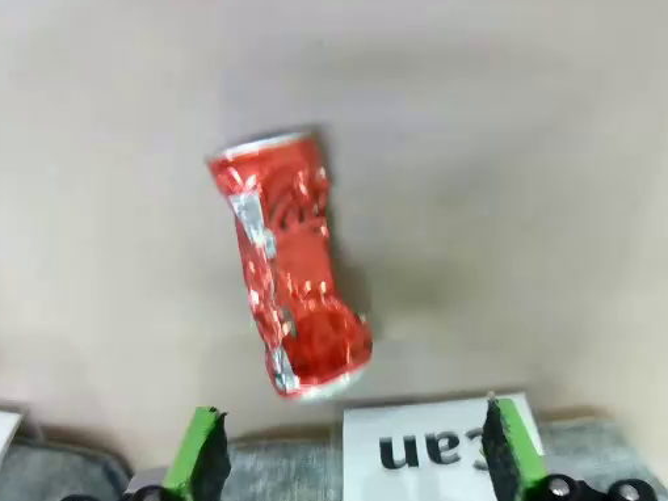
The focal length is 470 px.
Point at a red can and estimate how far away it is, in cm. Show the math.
Pixel: (292, 281)
Edge pixels: (244, 280), (331, 255)
Apparent span = √((331 − 244)² + (280 − 255)²) = 91 px
Real span ≈ 4.4 cm
Depth = focal length × real span / apparent span = 470 × 4.4 / 91 = 22.7 cm
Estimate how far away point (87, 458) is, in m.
0.282
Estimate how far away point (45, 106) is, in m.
0.228
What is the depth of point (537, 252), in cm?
24.9
